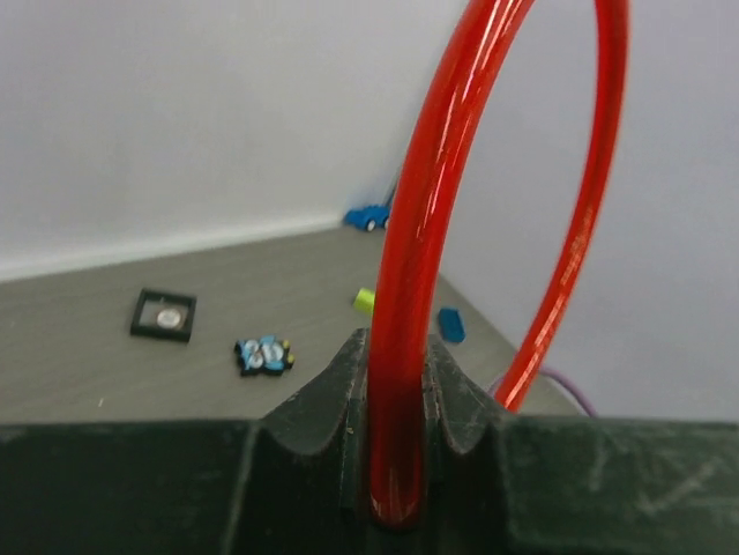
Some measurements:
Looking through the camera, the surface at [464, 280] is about 99 cm away.
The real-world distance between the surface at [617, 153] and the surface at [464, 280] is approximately 37 cm.
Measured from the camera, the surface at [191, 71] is 63 cm away.
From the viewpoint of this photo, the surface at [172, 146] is 68 cm away.
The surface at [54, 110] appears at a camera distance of 56 cm.
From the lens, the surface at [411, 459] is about 11 cm away.
